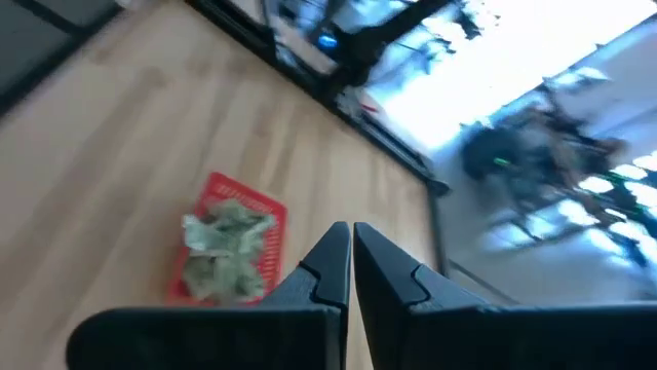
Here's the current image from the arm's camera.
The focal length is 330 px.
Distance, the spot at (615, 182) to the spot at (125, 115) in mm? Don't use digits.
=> Four thousand one hundred six millimetres.
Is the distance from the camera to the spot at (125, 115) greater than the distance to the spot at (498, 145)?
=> Nope.
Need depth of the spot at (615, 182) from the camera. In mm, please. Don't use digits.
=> Three thousand one hundred eighty-seven millimetres.
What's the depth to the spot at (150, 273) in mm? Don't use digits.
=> Three hundred forty-nine millimetres.
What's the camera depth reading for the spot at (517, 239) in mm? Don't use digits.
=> Three thousand five hundred thirteen millimetres.
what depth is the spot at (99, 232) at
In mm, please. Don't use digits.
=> Three hundred thirty-four millimetres.
